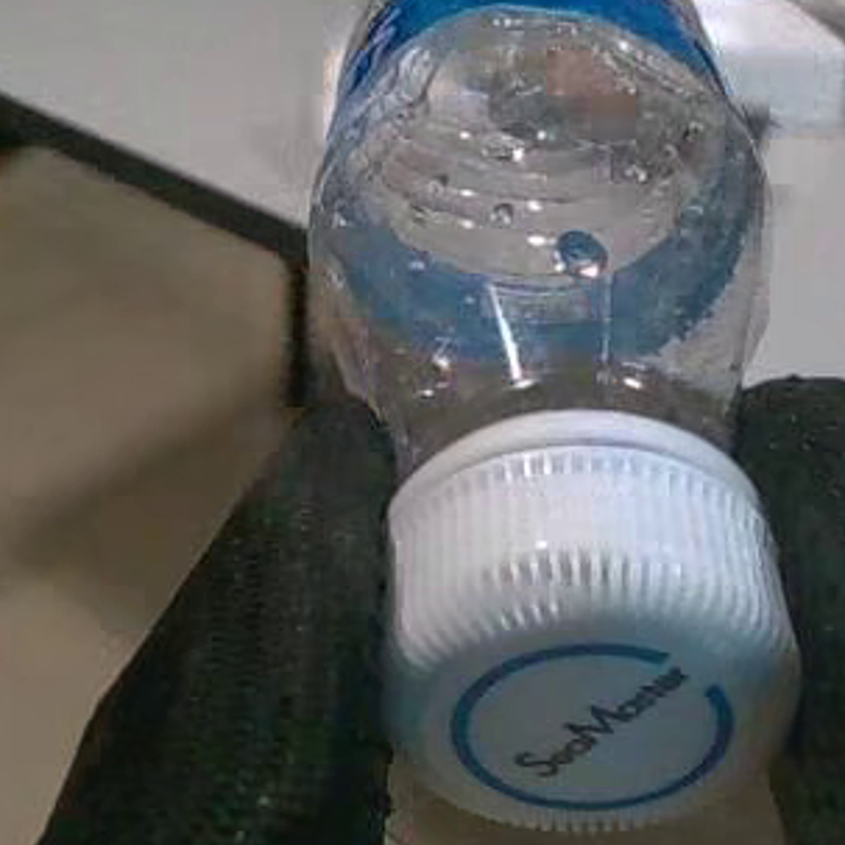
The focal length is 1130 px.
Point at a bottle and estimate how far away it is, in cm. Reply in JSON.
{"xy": [542, 193], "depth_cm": 10.0}
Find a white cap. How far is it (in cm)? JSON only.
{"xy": [589, 634], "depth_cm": 6.9}
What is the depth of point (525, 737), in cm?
7.6
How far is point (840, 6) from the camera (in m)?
0.494
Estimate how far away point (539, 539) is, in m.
0.070
